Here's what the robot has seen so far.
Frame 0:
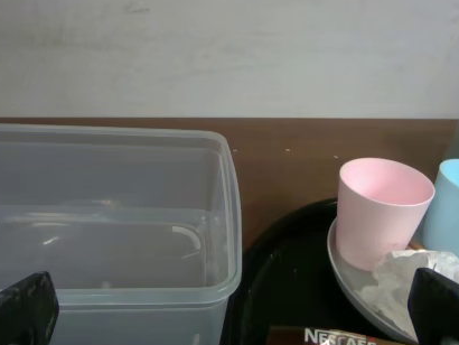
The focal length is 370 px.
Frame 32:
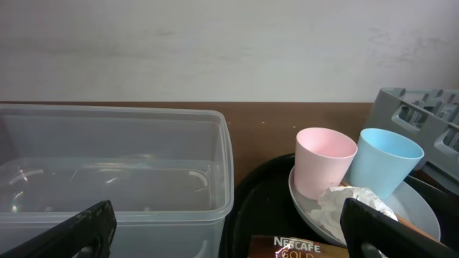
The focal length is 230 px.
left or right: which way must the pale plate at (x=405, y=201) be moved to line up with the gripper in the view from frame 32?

Left.

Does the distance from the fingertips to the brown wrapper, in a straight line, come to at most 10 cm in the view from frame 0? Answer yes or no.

No.

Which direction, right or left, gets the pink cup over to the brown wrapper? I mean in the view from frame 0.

Left.

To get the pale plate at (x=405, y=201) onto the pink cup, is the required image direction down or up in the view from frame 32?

Up.

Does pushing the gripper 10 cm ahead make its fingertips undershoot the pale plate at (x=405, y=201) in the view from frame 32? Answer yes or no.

Yes.

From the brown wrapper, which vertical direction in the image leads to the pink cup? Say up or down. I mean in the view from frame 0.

Up.

